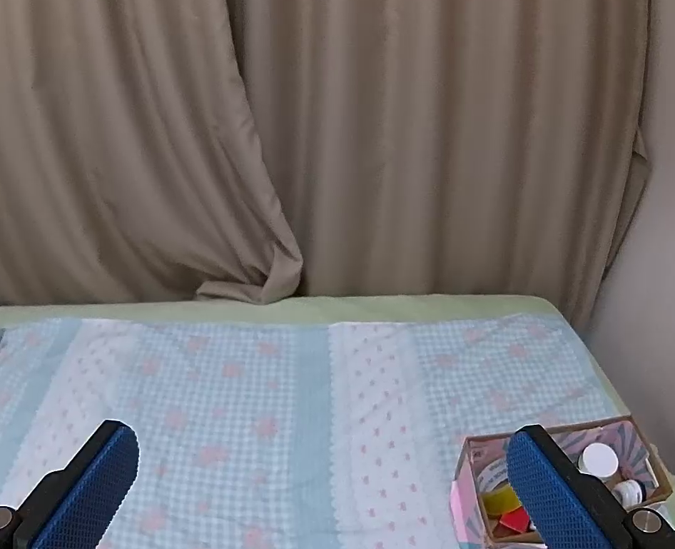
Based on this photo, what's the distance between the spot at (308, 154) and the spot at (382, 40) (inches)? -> 11.7 inches
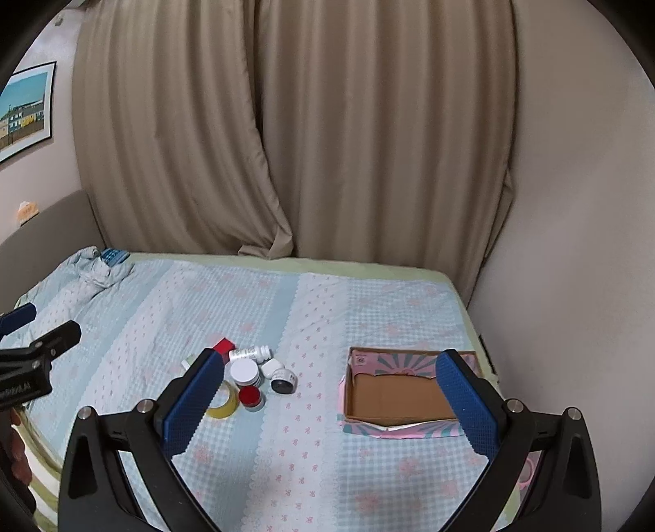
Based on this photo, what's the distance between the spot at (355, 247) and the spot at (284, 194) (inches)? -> 14.3 inches
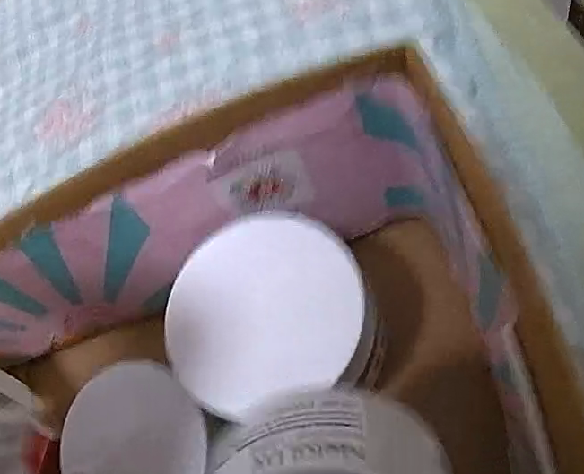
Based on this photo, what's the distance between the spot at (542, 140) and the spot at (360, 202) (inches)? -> 3.8 inches
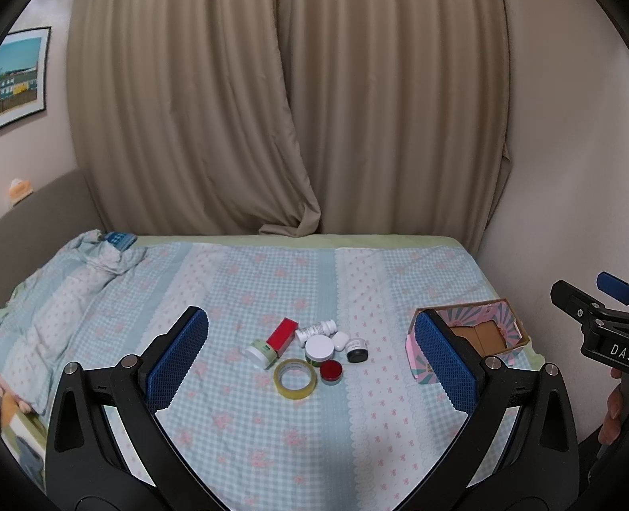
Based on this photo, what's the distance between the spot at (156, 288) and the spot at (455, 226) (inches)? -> 52.1 inches
